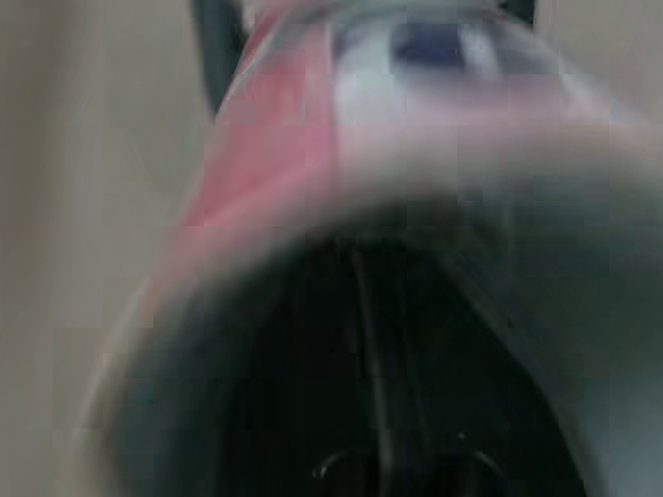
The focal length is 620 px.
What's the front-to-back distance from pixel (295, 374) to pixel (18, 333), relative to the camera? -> 10.2 centimeters
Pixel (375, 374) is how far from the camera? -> 6.4 centimeters
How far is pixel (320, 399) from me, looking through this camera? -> 6.3 centimeters
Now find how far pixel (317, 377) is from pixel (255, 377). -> 0.7 centimeters
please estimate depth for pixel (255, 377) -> 6.5 centimeters
